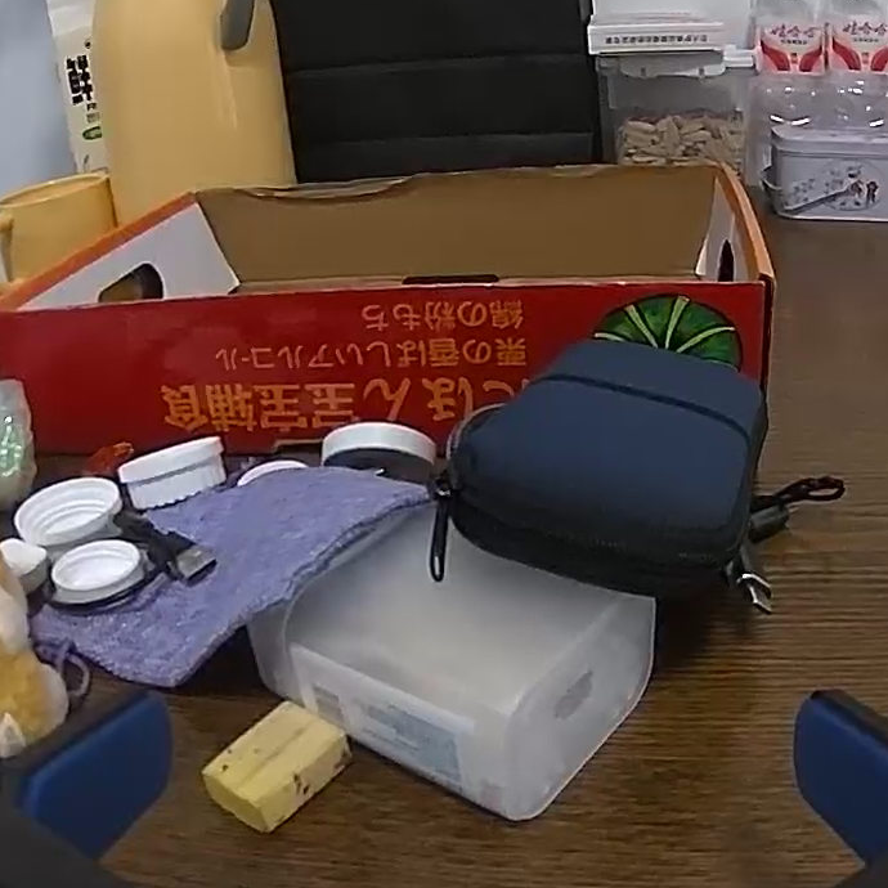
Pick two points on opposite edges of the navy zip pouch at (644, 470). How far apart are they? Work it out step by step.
Physical size ≈ 7.4 cm
Endpoints: (449, 452), (753, 480)
Size in the image = √((753 - 449)² + (480 - 452)²) = 305 px
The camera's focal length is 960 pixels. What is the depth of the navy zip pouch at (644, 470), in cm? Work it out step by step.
Distance = focal length × physical size / size in the image = 960 × 7.4 / 305 = 23.3 cm
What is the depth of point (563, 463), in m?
0.216
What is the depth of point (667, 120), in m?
0.671
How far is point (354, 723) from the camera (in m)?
0.223
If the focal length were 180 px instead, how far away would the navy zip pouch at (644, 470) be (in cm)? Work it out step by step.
Distance = focal length × physical size / size in the image = 180 × 7.4 / 305 = 4.4 cm
